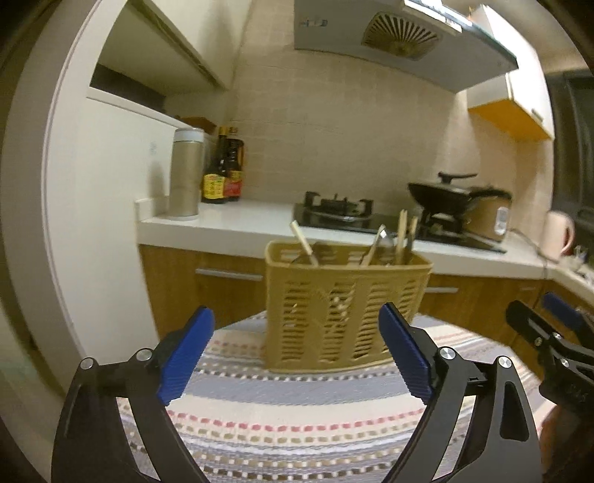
Depth to the metal spoon at (384, 239), please. Answer in cm.
=> 27
Compute the depth of the tan slotted utensil basket at (345, 316) in camera coordinates. Answer in cm.
=> 22
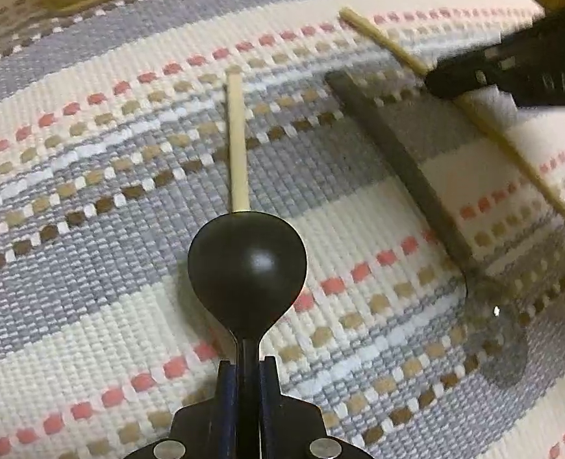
Depth to the chopstick at (238, 145), please. Answer in cm.
=> 16
Compute the depth of the striped mat at (23, 330) in camera coordinates. Answer in cm.
=> 12
